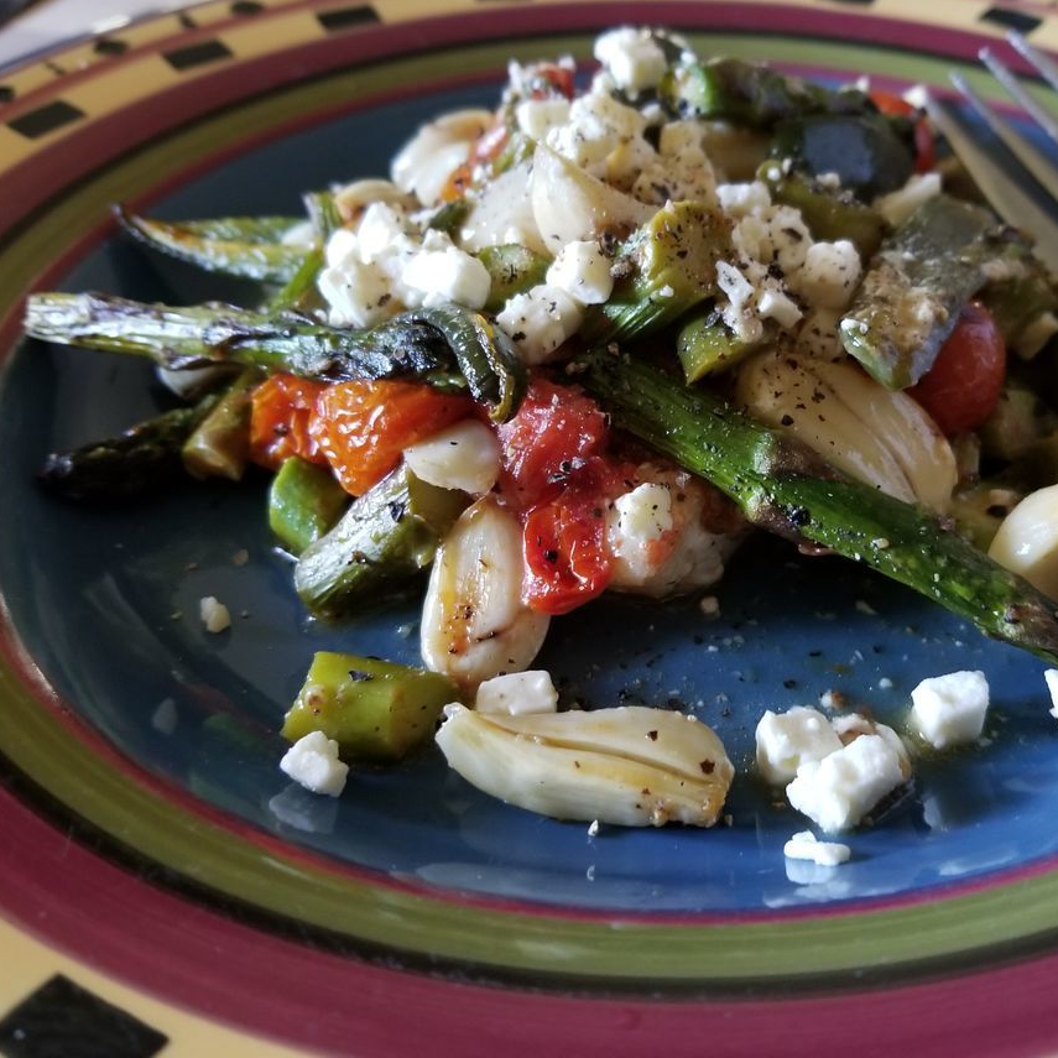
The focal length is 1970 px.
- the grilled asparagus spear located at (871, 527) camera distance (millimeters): 242
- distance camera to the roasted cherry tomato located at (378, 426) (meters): 0.255
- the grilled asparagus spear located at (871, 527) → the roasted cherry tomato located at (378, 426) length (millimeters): 65
